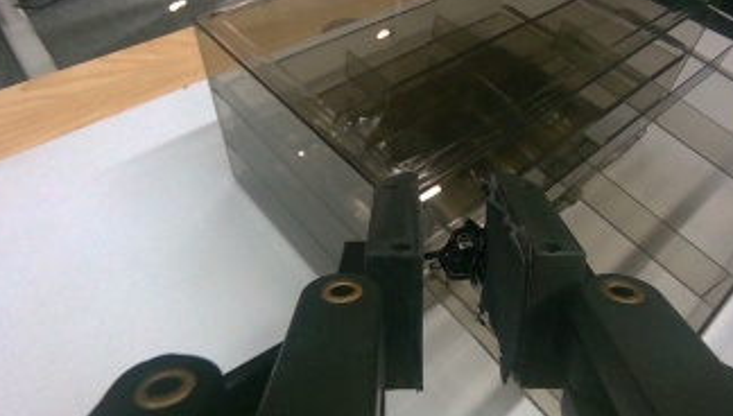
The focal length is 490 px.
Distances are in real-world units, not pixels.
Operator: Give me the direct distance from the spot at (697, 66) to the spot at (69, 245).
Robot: 14.1 in
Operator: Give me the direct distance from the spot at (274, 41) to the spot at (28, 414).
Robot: 7.4 in
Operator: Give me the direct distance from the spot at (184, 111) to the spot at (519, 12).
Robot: 9.2 in
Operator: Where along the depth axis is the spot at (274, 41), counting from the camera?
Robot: 9.3 in
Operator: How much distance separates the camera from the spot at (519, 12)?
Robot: 13.1 in
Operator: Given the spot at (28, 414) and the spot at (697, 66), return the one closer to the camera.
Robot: the spot at (28, 414)
